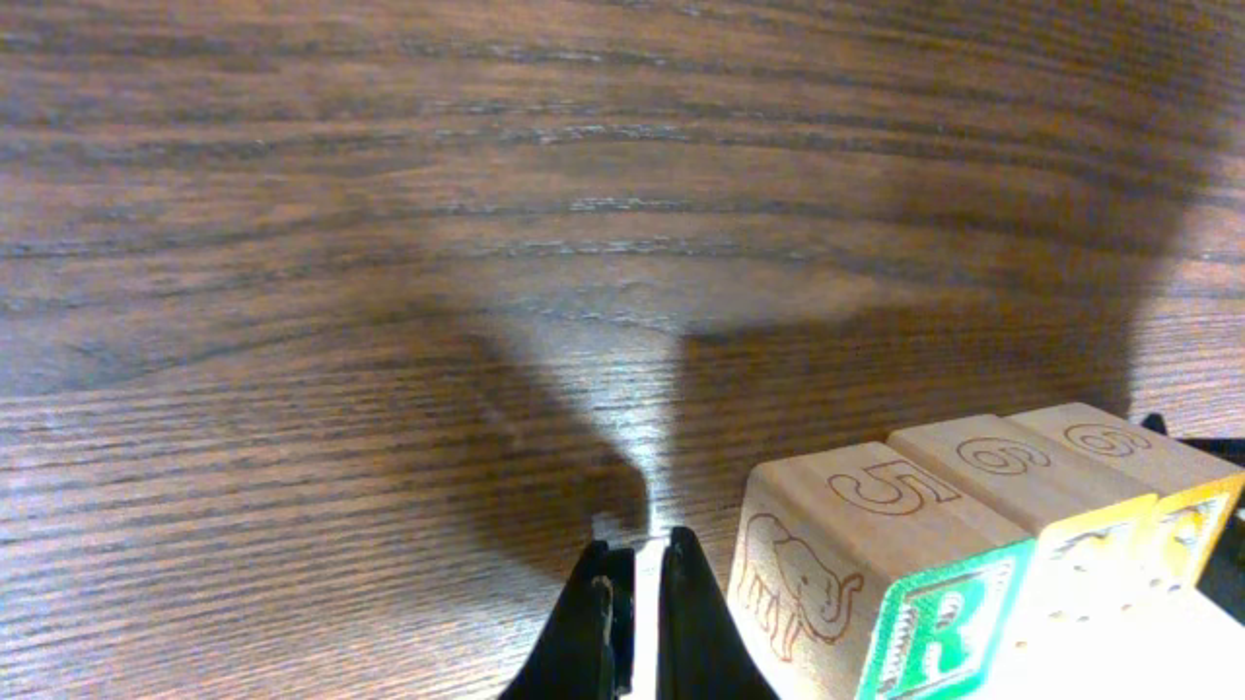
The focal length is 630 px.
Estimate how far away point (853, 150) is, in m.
0.092
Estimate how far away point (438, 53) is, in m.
0.067
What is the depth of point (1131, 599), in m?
0.113
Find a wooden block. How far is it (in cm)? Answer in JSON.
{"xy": [880, 566], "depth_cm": 8.2}
